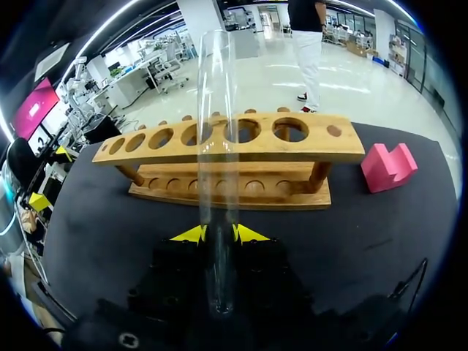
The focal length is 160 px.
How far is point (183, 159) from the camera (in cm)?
9.2
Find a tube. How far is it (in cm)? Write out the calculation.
Location: (218, 156)
Edges: (198, 174), (238, 174)
Size in pixels = 238 - 198 = 40 px
True size ≈ 2.1 cm
Depth = focal length × true size / size in pixels = 160 × 2.1 / 40 = 8.4 cm
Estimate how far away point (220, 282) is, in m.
0.08
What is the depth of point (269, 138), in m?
0.08
